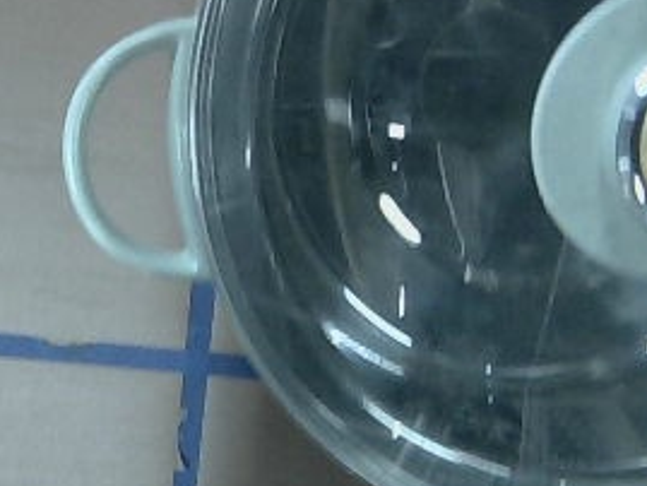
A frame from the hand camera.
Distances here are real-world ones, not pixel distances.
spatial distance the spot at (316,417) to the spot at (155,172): 15.4cm.
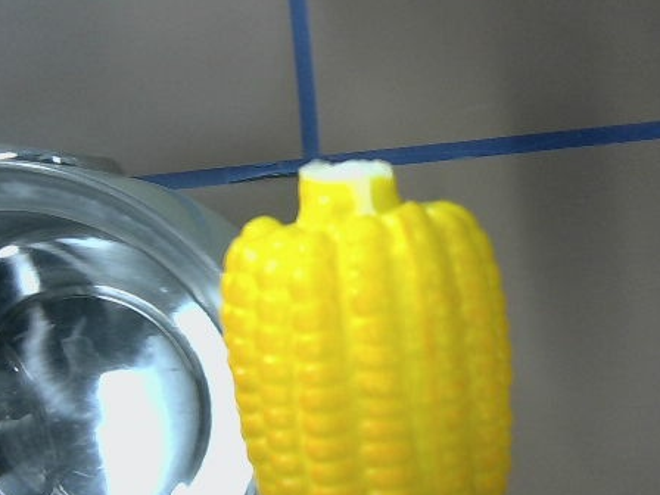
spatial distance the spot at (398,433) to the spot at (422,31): 32.2cm.
